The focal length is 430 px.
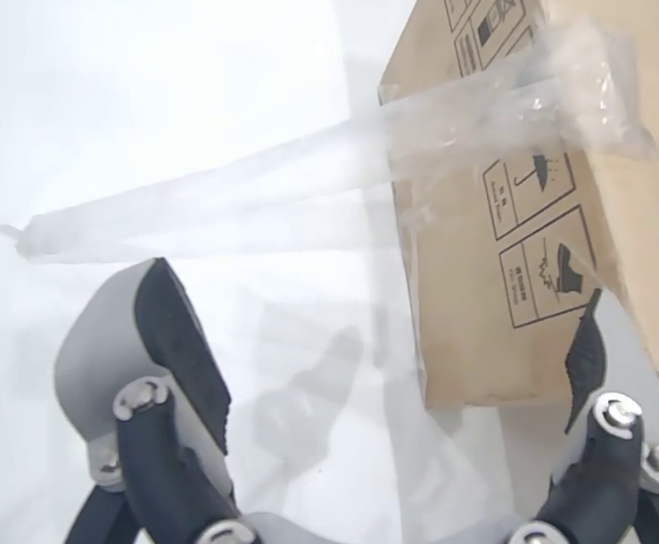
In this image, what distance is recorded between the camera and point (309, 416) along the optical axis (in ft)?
0.78

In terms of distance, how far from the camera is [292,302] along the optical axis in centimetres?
25.6

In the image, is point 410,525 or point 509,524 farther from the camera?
point 410,525

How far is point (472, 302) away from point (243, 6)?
0.28 metres

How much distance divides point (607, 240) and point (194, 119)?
25.0 cm

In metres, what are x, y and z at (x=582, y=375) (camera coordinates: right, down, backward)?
(0.061, 0.025, -0.096)

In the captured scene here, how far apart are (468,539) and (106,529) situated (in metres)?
0.07

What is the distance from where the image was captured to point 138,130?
271mm

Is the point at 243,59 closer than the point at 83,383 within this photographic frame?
No

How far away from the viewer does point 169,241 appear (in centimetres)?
25.2

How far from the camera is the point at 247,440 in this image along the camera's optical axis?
22.7 cm

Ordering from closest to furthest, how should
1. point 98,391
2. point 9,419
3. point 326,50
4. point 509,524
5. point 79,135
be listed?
point 509,524 < point 98,391 < point 9,419 < point 79,135 < point 326,50

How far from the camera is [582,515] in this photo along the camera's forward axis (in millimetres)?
62

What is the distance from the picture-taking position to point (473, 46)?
0.20 m

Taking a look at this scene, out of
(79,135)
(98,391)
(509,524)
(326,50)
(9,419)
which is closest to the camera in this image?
(509,524)

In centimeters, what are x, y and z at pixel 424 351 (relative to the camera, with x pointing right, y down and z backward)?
(5.8, 4.8, -25.1)

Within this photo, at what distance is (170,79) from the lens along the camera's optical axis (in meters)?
0.29

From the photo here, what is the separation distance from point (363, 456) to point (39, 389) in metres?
0.17

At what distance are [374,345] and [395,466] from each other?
70 millimetres

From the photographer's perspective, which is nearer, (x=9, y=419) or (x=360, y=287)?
(x=9, y=419)

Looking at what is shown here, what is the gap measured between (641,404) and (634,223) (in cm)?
7.5

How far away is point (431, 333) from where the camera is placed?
0.24m

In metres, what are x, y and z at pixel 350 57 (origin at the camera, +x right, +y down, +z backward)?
(0.016, -0.166, -0.328)
